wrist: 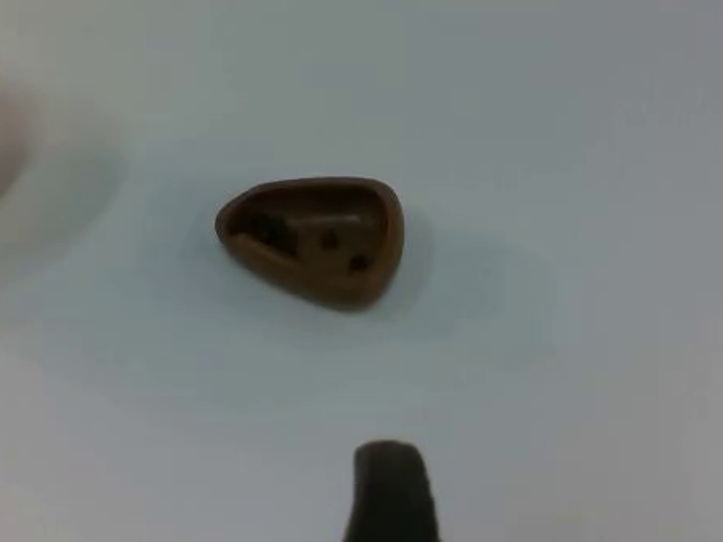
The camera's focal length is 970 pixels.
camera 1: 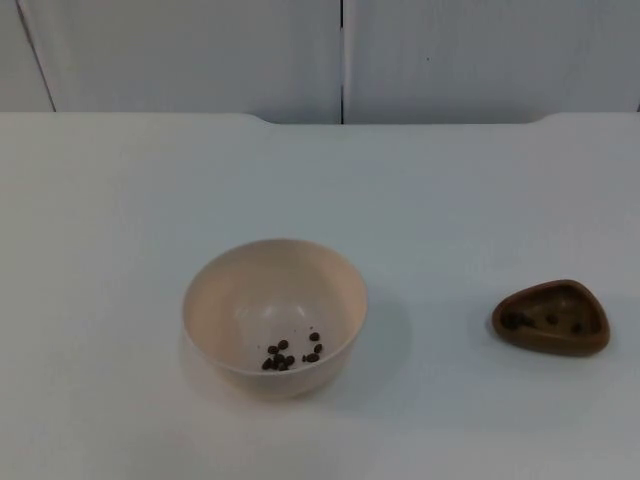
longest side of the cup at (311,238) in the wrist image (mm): 88
